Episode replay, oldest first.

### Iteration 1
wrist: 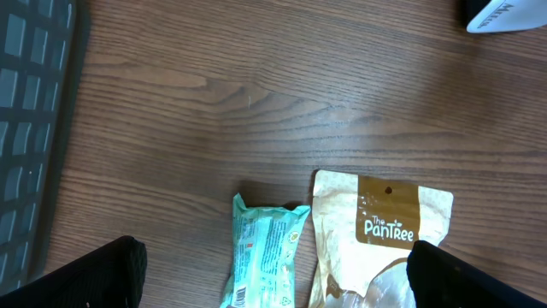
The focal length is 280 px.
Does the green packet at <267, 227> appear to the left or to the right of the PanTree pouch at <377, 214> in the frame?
Left

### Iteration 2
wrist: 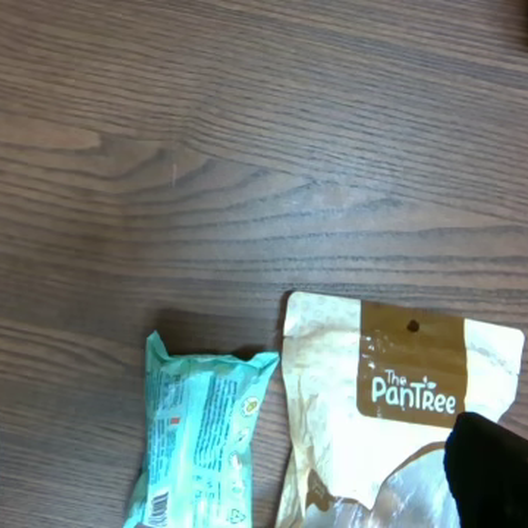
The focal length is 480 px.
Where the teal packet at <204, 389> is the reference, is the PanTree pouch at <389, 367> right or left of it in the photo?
Right

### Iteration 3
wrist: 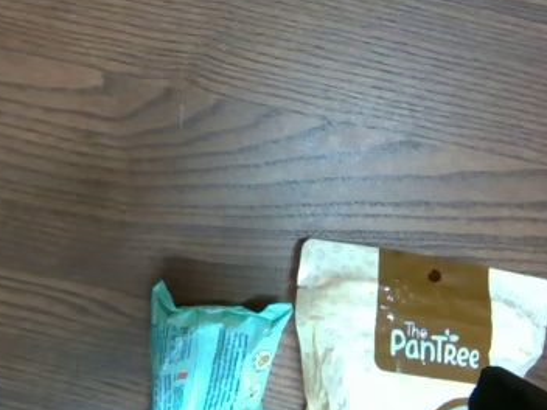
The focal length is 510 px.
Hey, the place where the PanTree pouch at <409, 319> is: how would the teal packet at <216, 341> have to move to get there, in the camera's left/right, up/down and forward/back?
4.1 in right, 0.4 in up, 0.3 in forward
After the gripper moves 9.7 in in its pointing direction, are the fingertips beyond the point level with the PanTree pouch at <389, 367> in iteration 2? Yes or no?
Yes
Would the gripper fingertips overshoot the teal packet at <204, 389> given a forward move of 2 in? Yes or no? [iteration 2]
No
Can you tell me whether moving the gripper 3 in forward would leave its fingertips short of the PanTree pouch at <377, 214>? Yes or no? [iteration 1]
Yes
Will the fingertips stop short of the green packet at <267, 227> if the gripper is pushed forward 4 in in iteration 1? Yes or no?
Yes
